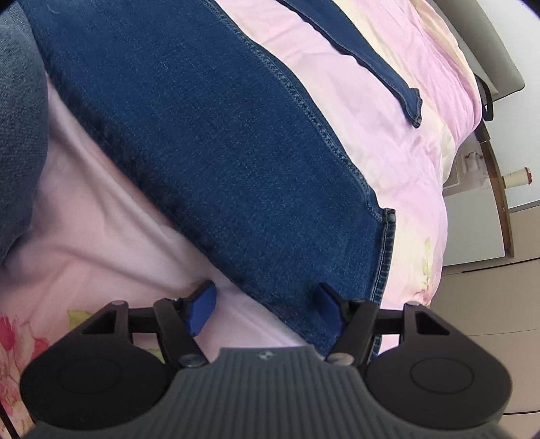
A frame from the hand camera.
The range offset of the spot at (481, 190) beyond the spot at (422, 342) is 80.4 centimeters.
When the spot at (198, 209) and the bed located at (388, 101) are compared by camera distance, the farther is the bed located at (388, 101).
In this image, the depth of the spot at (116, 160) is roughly 13.0 centimeters.
